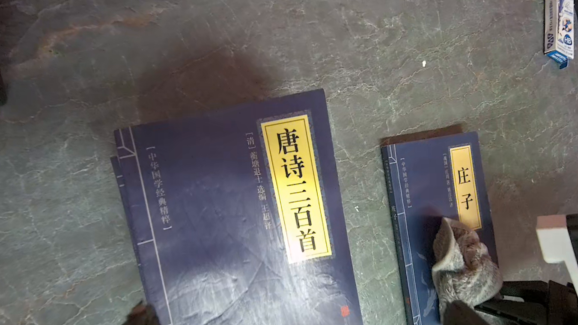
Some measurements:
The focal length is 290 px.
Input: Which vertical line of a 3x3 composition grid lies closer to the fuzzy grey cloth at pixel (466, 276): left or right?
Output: right
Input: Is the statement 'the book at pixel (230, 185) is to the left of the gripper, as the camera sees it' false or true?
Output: true
